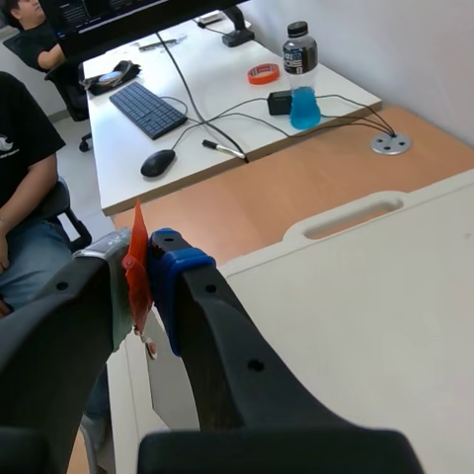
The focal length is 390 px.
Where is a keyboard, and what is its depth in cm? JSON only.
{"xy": [156, 118], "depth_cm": 110.9}
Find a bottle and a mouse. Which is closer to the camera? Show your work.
Bottle: at (301, 46), depth ≈ 76.6 cm
Mouse: at (161, 160), depth ≈ 92.6 cm
Comparison: 76.6 < 92.6
Answer: bottle
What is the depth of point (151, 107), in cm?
116.3
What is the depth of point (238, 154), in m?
0.887
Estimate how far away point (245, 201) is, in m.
0.784
